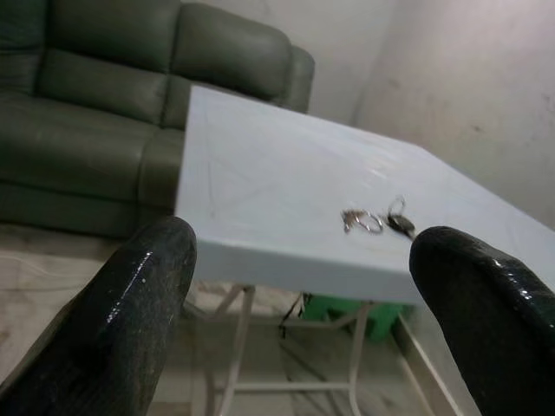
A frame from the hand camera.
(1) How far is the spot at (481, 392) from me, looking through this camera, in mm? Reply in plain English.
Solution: Measured from the camera, the spot at (481, 392) is 73 millimetres away.
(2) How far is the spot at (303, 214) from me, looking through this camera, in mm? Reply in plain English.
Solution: Measured from the camera, the spot at (303, 214) is 391 millimetres away.
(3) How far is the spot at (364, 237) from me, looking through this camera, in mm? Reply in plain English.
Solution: Measured from the camera, the spot at (364, 237) is 385 millimetres away.
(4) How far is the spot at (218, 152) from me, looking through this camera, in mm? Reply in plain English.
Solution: Measured from the camera, the spot at (218, 152) is 504 millimetres away.
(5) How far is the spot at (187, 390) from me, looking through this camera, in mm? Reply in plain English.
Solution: Measured from the camera, the spot at (187, 390) is 933 millimetres away.
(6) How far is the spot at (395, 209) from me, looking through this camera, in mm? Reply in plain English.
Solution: Measured from the camera, the spot at (395, 209) is 502 millimetres away.
